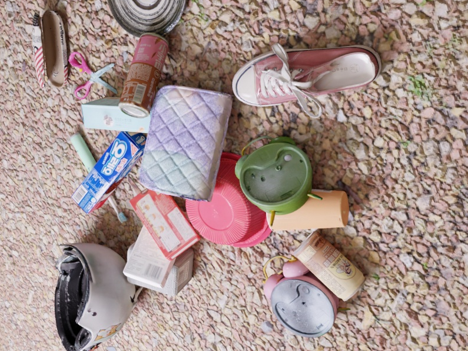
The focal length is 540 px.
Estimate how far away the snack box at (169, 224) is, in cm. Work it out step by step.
Opposite edges: (142, 192), (183, 252)
Real size ≈ 14.2 cm
Size in pixels = √((183 - 142)² + (252 - 192)²) = 73 px
Distance = focal length · real size / size in pixels = 540 · 14.2 / 73 = 105.0 cm
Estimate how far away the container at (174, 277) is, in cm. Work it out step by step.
Opposite edges: (126, 254), (194, 254)
Real size ≈ 14.0 cm
Size in pixels = 194 - 126 = 68 px
Distance = focal length · real size / size in pixels = 540 · 14.0 / 68 = 111.2 cm
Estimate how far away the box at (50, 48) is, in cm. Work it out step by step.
Opposite edges: (48, 10), (55, 86)
Real size ≈ 16.1 cm
Size in pixels = √((55 - 48)² + (86 - 10)²) = 76 px
Distance = focal length · real size / size in pixels = 540 · 16.1 / 76 = 114.4 cm
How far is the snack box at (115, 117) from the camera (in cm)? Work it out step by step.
Opposite edges: (81, 111), (150, 116)
Real size ≈ 13.5 cm
Size in pixels = √((150 - 81)² + (116 - 111)²) = 69 px
Distance = focal length · real size / size in pixels = 540 · 13.5 / 69 = 105.7 cm
